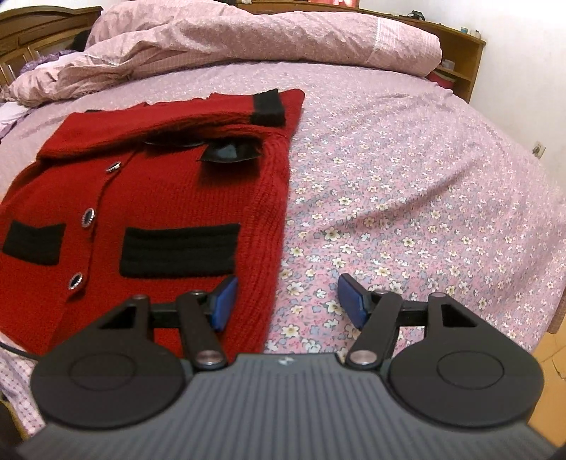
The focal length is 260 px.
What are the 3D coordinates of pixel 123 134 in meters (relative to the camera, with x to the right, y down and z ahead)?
(-0.203, -0.106, 0.270)

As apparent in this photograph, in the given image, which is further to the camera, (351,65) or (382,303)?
(351,65)

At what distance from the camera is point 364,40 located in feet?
2.146

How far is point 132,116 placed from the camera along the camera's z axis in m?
0.338

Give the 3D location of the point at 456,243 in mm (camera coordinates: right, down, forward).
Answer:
(155, 22, 204)

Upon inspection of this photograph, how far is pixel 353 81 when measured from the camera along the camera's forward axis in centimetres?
56.0

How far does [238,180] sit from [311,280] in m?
0.120

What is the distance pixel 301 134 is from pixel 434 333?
0.981 ft

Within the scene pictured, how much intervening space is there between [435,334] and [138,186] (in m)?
0.266

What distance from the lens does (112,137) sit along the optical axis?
0.883 feet

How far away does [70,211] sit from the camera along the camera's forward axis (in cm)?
21.3

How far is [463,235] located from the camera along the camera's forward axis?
212 millimetres

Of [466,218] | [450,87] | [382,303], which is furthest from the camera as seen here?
[450,87]

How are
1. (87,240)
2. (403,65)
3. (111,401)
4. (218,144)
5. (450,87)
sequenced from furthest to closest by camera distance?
1. (450,87)
2. (403,65)
3. (218,144)
4. (87,240)
5. (111,401)

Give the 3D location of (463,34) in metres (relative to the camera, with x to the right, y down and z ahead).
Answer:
(1.293, -1.360, 1.235)

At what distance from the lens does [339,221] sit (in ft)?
0.665

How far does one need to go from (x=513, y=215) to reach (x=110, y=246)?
441mm

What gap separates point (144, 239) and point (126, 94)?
55.6cm

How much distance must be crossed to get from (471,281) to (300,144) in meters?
0.234

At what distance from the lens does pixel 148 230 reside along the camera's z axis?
20.2 centimetres

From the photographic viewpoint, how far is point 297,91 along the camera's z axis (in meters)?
0.365

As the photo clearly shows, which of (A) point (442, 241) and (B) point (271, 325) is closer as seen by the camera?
(B) point (271, 325)

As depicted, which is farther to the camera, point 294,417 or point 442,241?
point 442,241
